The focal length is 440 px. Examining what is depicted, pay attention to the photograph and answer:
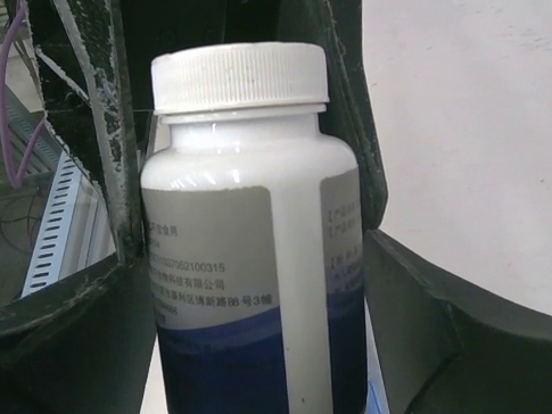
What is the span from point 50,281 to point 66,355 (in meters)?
0.439

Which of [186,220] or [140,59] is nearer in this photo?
[186,220]

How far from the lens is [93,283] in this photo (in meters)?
0.081

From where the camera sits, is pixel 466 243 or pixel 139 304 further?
pixel 466 243

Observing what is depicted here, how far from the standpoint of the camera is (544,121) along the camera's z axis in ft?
1.500

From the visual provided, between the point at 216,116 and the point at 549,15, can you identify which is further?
the point at 549,15

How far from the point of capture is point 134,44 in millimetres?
140

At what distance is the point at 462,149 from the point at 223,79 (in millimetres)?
423

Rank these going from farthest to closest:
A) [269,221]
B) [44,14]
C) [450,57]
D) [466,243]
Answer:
[450,57] → [466,243] → [44,14] → [269,221]

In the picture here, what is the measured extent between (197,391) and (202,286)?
0.027 m

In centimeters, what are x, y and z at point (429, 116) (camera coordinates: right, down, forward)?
(16.9, -10.0, 48.5)

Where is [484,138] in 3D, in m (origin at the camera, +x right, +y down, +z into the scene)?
(0.216, -0.072, 0.457)

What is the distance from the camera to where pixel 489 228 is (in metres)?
0.403

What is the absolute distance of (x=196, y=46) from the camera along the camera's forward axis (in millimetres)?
146

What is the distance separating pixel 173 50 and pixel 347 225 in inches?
3.52

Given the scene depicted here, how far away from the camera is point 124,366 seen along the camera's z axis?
8.3 centimetres

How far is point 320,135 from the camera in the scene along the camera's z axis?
9.8 cm

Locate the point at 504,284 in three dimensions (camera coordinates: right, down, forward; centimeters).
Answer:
(19.1, 6.5, 37.4)

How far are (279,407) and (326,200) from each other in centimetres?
4.6

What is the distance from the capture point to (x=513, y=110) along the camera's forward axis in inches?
18.51

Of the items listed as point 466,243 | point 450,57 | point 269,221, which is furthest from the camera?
point 450,57

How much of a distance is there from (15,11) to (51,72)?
81.8 cm

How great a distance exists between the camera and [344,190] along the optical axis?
96 mm
